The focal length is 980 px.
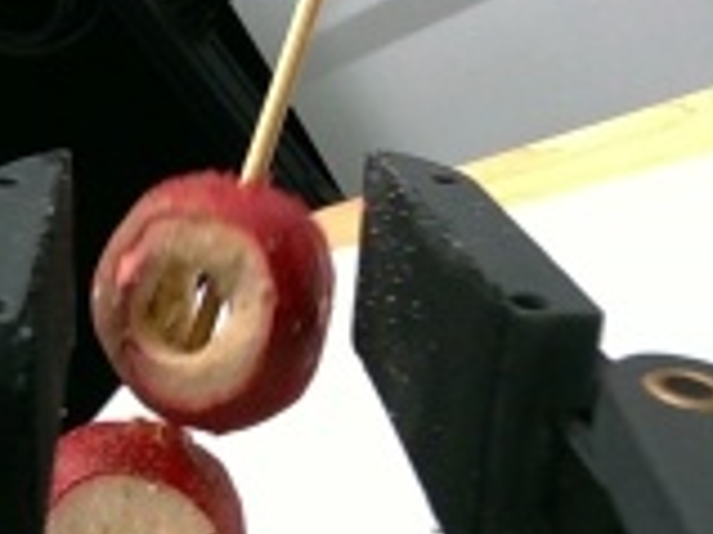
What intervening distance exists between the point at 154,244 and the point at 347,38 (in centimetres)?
174.0

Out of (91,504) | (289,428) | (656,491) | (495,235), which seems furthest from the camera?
(289,428)

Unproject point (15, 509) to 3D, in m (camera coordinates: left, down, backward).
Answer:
(0.027, 0.019, -0.075)

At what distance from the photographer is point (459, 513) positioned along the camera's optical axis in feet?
0.280

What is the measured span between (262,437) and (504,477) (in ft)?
1.221

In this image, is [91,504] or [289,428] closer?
[91,504]

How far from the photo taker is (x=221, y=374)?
10.4 centimetres

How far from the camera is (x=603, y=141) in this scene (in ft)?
1.673

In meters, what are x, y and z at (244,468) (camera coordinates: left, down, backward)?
(0.050, 0.088, -0.431)

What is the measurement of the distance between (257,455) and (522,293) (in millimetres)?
368

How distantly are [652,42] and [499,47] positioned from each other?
23.2 centimetres

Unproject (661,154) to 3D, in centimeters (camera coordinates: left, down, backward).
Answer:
(-12.8, -5.0, -45.6)

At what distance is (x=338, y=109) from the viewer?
6.221 ft

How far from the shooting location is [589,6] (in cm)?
158.6

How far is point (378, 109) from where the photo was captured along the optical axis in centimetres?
185.8

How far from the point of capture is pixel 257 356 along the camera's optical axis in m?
0.103

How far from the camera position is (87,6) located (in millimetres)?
1539

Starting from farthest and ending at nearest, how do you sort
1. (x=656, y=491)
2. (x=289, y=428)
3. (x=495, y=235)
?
(x=289, y=428)
(x=495, y=235)
(x=656, y=491)

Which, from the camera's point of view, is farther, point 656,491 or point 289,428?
point 289,428

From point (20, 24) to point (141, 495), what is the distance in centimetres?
150.8

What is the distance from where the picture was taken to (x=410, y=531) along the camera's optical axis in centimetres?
33.3

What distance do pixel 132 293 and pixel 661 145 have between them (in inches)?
15.46
